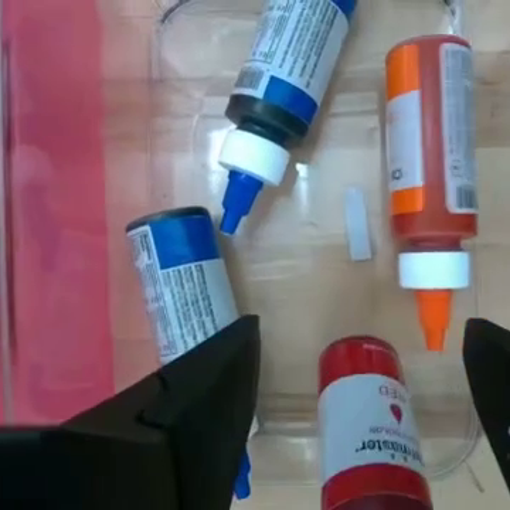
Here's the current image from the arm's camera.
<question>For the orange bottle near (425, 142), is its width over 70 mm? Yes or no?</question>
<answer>no</answer>
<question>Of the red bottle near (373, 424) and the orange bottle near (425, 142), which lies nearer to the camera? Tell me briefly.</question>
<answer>Pretty sure it's the red bottle.</answer>
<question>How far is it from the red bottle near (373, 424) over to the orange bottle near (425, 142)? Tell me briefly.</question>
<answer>Roughly 102 mm.</answer>
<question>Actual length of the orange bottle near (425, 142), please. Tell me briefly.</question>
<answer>That's around 120 mm.</answer>
